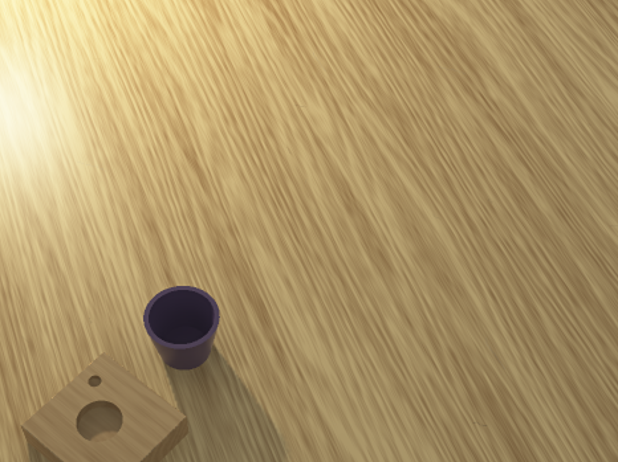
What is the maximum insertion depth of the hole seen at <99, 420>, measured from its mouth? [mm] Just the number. 8
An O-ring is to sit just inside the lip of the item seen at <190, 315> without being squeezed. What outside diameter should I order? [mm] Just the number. 44
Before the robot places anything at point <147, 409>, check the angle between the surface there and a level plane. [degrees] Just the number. 0
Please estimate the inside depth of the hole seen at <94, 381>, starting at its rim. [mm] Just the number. 4
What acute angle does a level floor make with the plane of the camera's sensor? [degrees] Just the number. 39
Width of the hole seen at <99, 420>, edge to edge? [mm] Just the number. 30
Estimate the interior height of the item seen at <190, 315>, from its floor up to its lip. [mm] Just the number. 35
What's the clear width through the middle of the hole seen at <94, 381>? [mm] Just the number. 9
